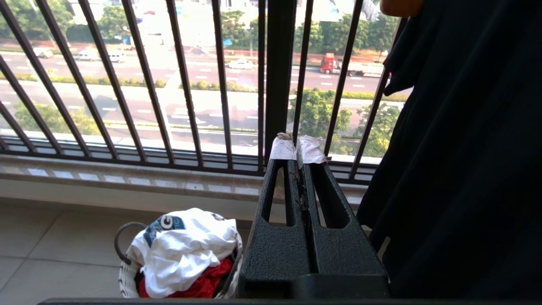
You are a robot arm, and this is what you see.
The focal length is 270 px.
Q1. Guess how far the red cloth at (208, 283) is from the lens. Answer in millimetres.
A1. It's about 826 millimetres away.

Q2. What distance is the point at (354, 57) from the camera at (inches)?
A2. About 33.5 inches.

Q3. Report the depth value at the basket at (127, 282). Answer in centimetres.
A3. Estimated at 86.9 centimetres.

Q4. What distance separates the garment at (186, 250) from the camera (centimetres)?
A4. The depth is 82.8 centimetres.

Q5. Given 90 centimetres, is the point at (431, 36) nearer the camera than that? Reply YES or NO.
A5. YES.

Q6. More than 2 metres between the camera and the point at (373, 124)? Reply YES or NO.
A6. NO.

